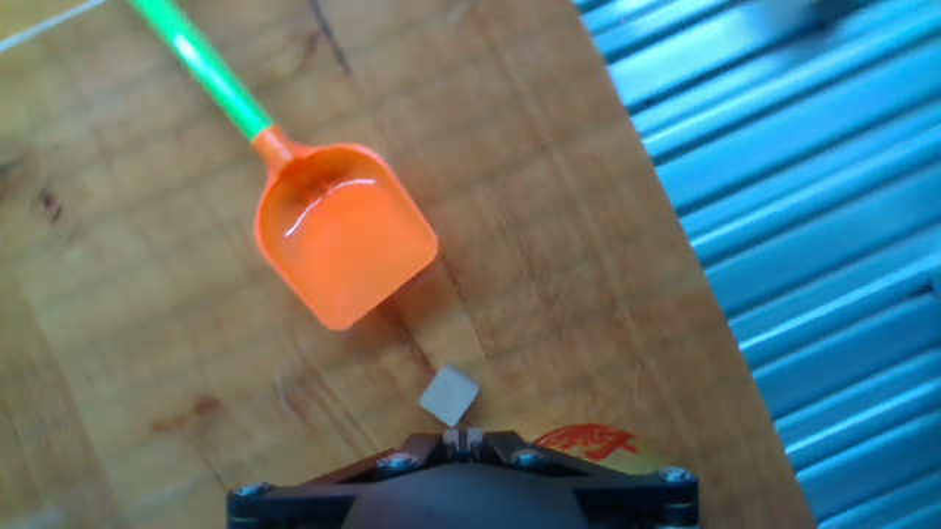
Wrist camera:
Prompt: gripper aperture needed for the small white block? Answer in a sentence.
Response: My estimate is 3 cm.

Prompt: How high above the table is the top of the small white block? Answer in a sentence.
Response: Its top is 3 cm up.

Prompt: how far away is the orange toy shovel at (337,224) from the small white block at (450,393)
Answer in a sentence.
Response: They're about 14 cm apart.

